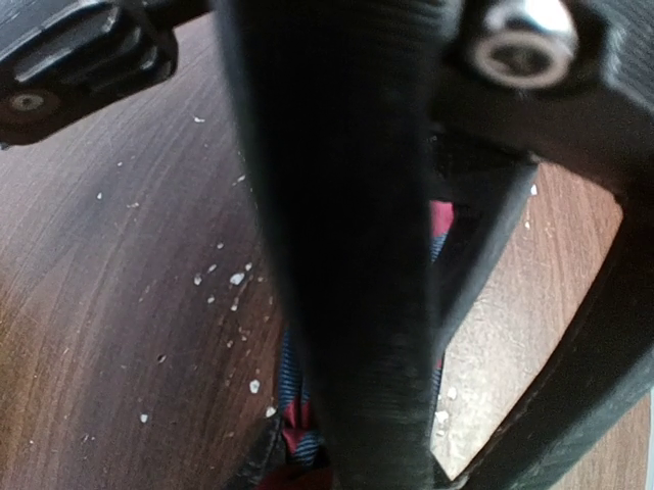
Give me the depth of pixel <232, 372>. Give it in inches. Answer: 4.2 in.
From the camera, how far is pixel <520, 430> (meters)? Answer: 0.037 m.
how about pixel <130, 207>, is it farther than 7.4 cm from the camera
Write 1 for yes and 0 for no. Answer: 1
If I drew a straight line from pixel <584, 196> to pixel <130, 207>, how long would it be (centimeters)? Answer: About 23.1 cm.
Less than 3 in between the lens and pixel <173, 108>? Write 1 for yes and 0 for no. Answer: 0
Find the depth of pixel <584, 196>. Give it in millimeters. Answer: It's roughly 153 mm from the lens.
